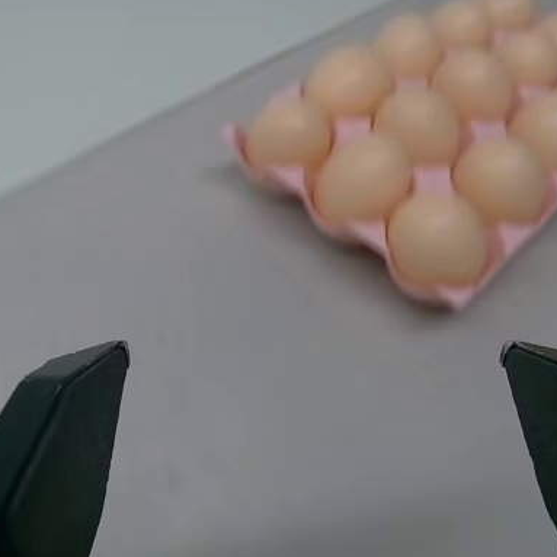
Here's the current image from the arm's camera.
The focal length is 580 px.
### width check, the egg at (364, 181) vs 26 mm: is it wider
(yes/no)
yes

### The egg at (364, 181) is how far from the camera in mm? A rough figure will do. Reply in plain English.
Somewhere near 231 mm.

